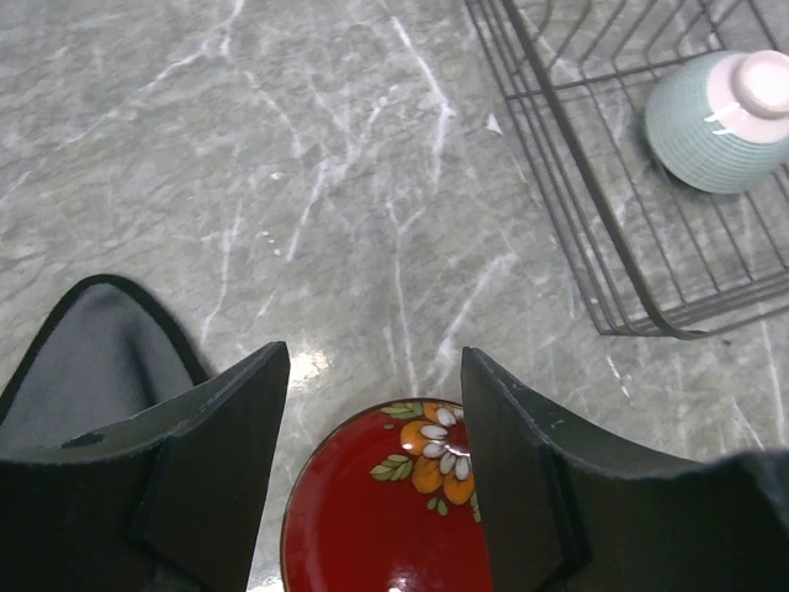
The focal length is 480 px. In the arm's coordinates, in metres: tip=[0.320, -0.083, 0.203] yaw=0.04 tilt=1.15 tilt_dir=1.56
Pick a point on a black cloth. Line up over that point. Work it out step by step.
Black cloth: pixel (86, 358)
Where the gripper would land: (356, 396)
Error right in the picture ≈ -0.174 m
Error up in the picture ≈ 0.019 m
Picture right, in the arm's axes = (cos(yaw), sin(yaw)) = (cos(0.04), sin(0.04)) = (0.999, 0.040)
Picture up, in the arm's axes = (-sin(yaw), cos(yaw)) = (-0.040, 0.999)
Move = error right × picture right + error up × picture up = -0.174 × (0.999, 0.040) + 0.019 × (-0.040, 0.999) = (-0.175, 0.012) m
New position = tip + move = (0.320, -0.083) + (-0.175, 0.012) = (0.145, -0.071) m
Length of the move = √((-0.175)² + 0.012²) = 0.175 m
Lined up before moving (within 0.02 m)? 0.175 ≥ 0.02, so no
